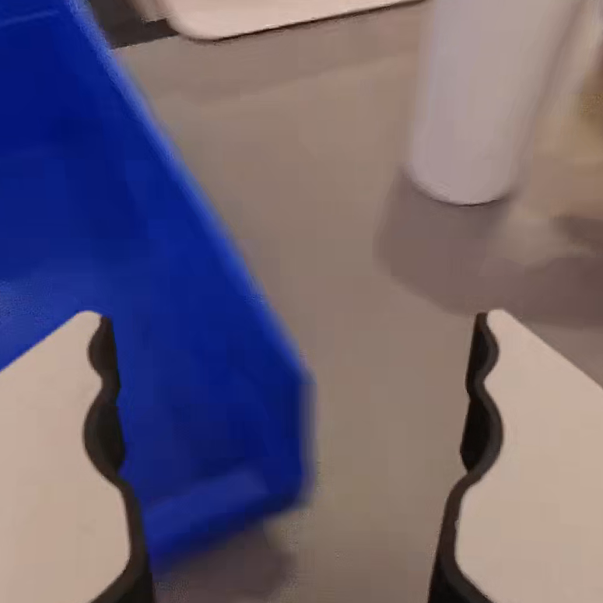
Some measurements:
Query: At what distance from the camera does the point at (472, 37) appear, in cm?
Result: Roughly 31.2 centimetres.
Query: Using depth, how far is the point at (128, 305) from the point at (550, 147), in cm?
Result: My estimate is 28.9 centimetres.
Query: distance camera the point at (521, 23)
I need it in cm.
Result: 29.8 centimetres or so.
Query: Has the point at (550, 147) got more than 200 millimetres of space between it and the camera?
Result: yes
